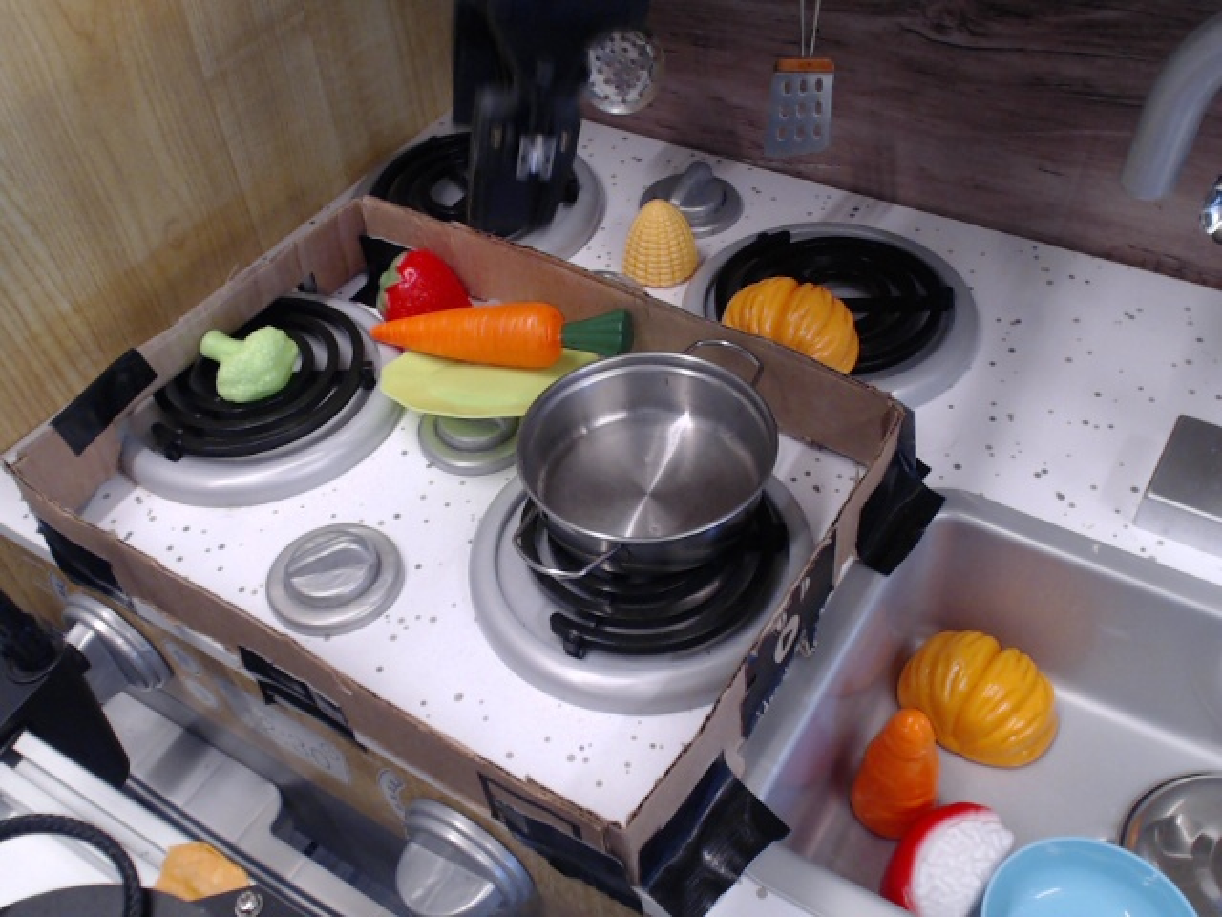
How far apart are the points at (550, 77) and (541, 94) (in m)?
0.009
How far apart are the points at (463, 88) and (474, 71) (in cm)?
0.8
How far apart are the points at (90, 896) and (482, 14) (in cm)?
25.5
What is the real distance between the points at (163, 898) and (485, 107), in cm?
22.5
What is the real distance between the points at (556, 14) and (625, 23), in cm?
2.1
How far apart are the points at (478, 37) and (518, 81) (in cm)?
8.0
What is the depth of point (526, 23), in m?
0.339
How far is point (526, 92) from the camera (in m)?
0.319
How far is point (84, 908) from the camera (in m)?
0.270
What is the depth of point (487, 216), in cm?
37.4
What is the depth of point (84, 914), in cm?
26.9
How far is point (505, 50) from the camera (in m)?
0.330
